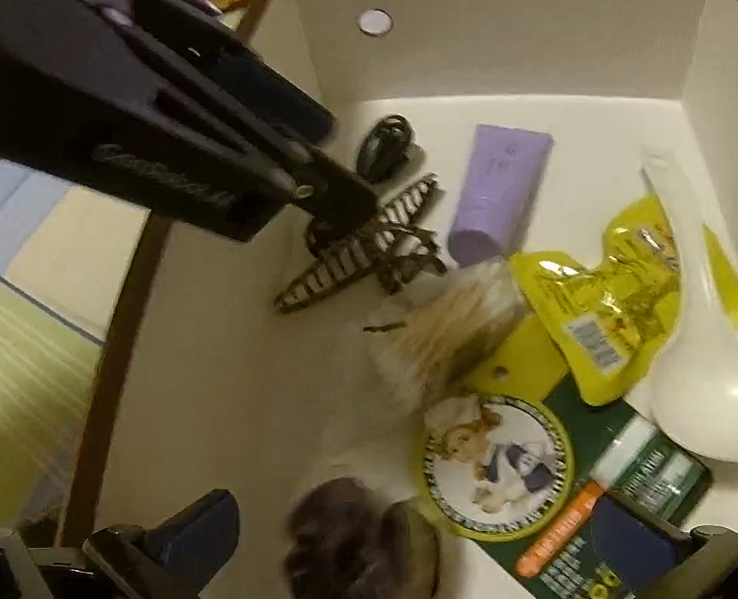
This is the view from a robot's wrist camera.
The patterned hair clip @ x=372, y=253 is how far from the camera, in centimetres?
The patterned hair clip @ x=372, y=253 sits about 28.3 cm away.
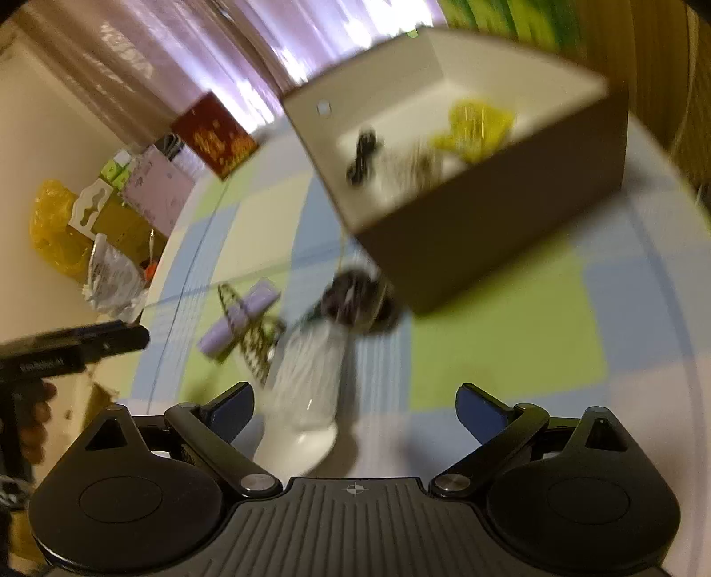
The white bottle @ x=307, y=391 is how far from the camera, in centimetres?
The white bottle @ x=307, y=391 sits about 25.7 cm away.
